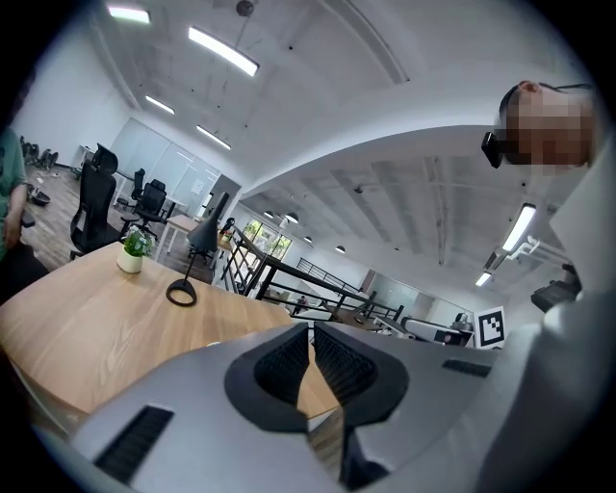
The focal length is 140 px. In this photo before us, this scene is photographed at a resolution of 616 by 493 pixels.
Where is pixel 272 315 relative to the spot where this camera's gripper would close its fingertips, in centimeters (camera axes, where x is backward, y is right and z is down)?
(-76.9, -24.9, 38.3)

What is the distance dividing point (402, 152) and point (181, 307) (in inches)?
59.54

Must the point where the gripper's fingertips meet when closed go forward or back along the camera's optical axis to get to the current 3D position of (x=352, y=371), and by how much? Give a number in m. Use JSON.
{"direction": "back", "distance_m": 0.047}

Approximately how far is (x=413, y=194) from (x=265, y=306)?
3.272m

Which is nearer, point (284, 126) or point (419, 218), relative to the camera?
point (284, 126)

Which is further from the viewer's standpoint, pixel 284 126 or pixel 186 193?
pixel 186 193

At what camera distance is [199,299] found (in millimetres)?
588

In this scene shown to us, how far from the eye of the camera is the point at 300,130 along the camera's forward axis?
263.2 centimetres

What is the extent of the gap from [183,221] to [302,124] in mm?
2845

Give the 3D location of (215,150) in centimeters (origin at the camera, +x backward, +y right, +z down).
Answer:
(-370.2, -307.7, -316.8)

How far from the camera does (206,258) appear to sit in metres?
2.845

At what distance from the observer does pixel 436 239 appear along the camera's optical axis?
3.257 meters

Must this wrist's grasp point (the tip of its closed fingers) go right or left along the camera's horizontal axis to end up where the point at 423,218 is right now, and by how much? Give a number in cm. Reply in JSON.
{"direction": "right", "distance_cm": 269.8}

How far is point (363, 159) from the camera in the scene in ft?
3.480

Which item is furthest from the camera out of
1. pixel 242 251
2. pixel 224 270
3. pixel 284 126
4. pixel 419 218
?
pixel 419 218

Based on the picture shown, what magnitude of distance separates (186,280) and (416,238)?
5047 millimetres

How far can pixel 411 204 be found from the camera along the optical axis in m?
2.803

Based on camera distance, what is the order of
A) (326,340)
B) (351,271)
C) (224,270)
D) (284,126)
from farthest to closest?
(351,271), (284,126), (224,270), (326,340)

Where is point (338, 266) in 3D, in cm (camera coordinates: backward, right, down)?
(-669.5, 132.2, 85.0)

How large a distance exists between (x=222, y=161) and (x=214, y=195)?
1218 mm

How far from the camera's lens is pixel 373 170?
2.659m

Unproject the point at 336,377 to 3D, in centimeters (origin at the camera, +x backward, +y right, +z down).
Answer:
(-7.4, 1.7, 8.3)

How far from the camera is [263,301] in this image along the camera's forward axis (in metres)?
0.993

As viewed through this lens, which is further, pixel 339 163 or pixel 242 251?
pixel 242 251

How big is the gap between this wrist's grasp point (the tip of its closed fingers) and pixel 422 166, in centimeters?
290.9

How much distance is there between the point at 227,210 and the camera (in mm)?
4681

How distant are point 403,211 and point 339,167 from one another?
8.930ft
